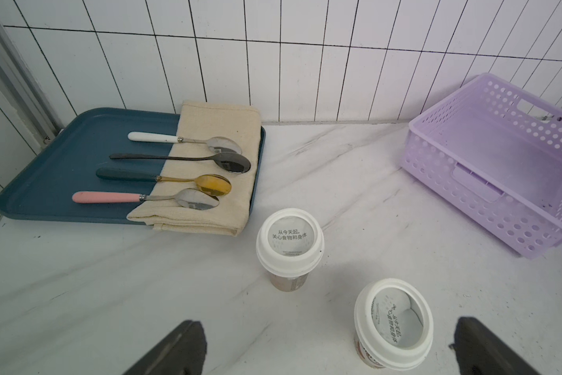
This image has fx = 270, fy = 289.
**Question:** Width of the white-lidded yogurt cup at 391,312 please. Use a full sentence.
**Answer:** The real width of the white-lidded yogurt cup at 391,312 is roughly 2.7 inches.

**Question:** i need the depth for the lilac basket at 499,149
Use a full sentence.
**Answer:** In camera coordinates, the lilac basket at 499,149 has a depth of 22.1 inches.

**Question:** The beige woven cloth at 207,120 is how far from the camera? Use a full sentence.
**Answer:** Seen from the camera, the beige woven cloth at 207,120 lies at a depth of 18.1 inches.

